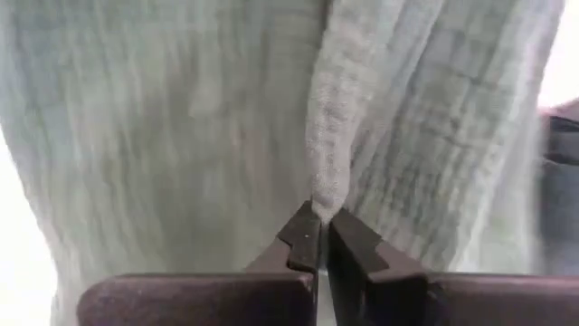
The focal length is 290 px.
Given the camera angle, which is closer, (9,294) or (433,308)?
(433,308)

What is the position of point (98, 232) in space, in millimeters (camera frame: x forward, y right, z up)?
(125, -83, -29)

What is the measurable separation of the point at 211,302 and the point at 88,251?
12.3cm

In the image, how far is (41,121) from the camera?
11.2 cm

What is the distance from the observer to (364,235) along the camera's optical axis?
0.248ft

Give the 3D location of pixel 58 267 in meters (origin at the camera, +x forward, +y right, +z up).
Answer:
(0.126, -0.101, -0.045)

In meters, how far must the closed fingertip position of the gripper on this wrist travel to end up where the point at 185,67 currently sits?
0.078

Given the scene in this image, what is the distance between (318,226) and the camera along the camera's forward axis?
3.25 inches

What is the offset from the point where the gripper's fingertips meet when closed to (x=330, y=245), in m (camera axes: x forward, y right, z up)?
(-0.023, 0.001, -0.006)

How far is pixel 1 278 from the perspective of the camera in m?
0.125

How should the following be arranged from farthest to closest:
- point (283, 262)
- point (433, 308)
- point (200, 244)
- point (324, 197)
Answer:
point (200, 244), point (324, 197), point (283, 262), point (433, 308)

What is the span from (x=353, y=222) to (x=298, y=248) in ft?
0.076

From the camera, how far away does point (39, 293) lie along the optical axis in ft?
0.424

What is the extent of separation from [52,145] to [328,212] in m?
0.112

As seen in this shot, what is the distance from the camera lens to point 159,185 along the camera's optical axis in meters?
0.126

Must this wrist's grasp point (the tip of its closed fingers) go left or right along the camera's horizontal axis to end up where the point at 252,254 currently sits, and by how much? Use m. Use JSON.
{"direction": "left", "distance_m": 0.028}

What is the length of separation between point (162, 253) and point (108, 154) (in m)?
0.049

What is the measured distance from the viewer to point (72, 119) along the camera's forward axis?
114 millimetres

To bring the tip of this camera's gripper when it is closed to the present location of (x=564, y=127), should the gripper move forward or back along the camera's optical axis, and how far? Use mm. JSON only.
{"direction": "forward", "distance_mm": 100}

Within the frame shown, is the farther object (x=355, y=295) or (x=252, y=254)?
(x=252, y=254)

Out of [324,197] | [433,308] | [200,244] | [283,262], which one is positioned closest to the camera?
[433,308]

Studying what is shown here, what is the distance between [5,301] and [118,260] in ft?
0.162

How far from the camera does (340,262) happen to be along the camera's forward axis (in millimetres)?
77

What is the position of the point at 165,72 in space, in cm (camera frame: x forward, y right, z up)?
(11.6, -5.0, 3.7)

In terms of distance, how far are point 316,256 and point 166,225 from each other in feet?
0.290

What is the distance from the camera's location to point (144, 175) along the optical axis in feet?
0.408
